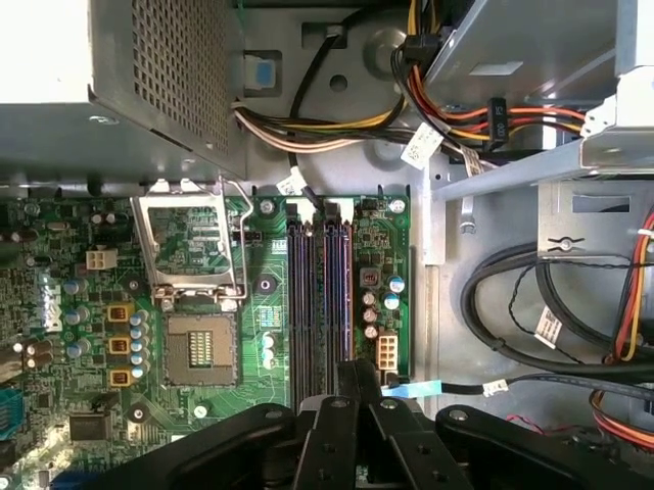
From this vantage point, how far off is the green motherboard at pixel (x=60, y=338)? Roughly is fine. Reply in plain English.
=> In this image, the depth of the green motherboard at pixel (x=60, y=338) is roughly 229 mm.
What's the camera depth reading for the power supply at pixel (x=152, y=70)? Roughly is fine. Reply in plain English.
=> Looking through the camera, the power supply at pixel (x=152, y=70) is about 109 mm away.
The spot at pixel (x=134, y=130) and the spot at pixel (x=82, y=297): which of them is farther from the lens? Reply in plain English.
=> Comparing how far the spot at pixel (x=134, y=130) and the spot at pixel (x=82, y=297) are from the camera, the farther is the spot at pixel (x=82, y=297).
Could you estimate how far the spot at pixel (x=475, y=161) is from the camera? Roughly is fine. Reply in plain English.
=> The spot at pixel (x=475, y=161) lies at roughly 192 mm from the camera.
